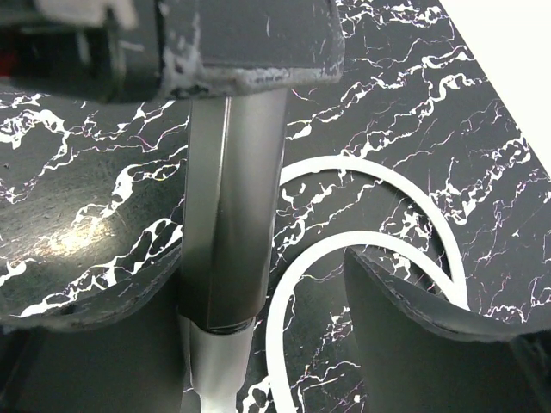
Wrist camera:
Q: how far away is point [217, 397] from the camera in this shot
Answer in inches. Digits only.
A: 4.6
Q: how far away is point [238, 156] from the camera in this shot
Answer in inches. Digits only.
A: 3.4
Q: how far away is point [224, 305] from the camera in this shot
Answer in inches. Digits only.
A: 3.9
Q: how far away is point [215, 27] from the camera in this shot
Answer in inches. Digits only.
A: 2.2
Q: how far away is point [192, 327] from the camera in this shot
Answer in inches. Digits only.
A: 4.3
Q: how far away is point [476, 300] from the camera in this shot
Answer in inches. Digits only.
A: 15.6
